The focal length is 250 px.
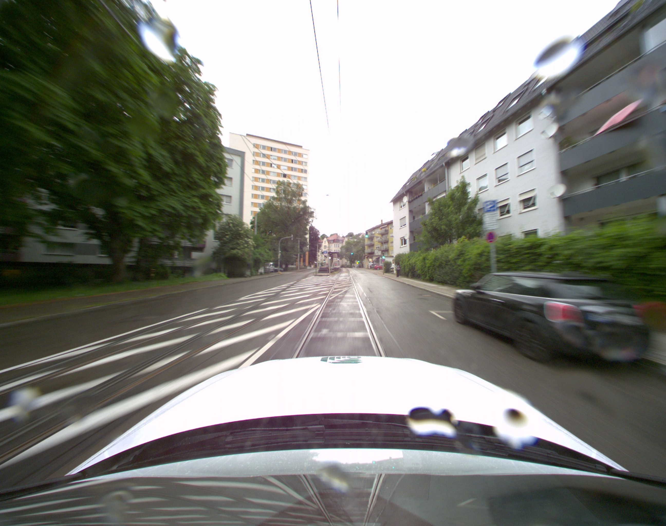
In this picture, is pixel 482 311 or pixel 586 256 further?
pixel 586 256

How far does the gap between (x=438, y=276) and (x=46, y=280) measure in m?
30.2

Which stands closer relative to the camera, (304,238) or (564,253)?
(564,253)

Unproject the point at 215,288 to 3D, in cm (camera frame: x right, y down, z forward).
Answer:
(-821, 180, 1675)

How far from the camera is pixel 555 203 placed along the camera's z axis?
620 inches

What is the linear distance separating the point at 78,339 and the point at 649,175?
21.5 metres

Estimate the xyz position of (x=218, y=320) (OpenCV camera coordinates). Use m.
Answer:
(-3.25, 1.59, 6.82)

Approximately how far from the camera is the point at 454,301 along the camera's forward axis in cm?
689

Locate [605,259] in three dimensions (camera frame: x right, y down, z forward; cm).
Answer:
(726, -6, 675)

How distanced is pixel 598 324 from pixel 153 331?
835 cm

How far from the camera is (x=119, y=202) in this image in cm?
1335

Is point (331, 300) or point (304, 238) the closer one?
point (331, 300)

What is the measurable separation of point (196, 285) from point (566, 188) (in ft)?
81.6

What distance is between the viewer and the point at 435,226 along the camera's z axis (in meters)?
21.0

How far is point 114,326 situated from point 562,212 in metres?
21.6

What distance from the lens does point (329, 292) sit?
13.8 m

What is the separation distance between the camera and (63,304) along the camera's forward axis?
9.53m

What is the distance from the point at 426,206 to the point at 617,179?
16.3 m

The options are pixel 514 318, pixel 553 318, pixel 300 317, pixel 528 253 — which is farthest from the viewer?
pixel 528 253

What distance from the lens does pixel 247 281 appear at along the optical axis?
964 inches

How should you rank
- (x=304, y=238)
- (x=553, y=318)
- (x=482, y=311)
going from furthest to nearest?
(x=304, y=238), (x=482, y=311), (x=553, y=318)

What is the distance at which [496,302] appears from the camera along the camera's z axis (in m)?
4.97

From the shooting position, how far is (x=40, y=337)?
5428 mm
